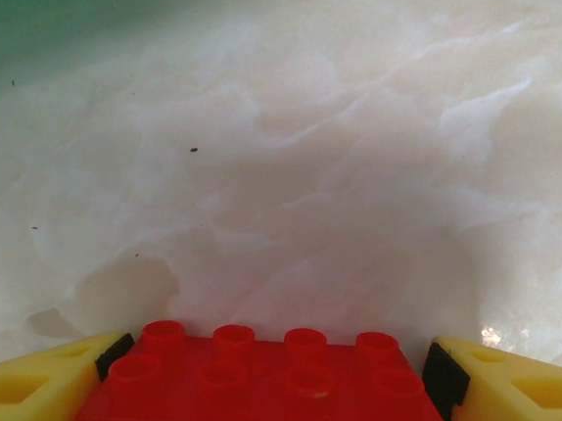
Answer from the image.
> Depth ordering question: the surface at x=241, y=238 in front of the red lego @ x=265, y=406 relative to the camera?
No
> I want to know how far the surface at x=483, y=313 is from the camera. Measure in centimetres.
Looks like 9.2 centimetres.
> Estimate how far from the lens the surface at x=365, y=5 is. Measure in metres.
I'd say 0.084 metres.
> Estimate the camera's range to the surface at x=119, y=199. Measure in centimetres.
Close to 9.0 centimetres.
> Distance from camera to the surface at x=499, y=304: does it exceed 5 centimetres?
Yes
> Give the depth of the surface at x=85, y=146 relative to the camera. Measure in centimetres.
8.9 centimetres from the camera.
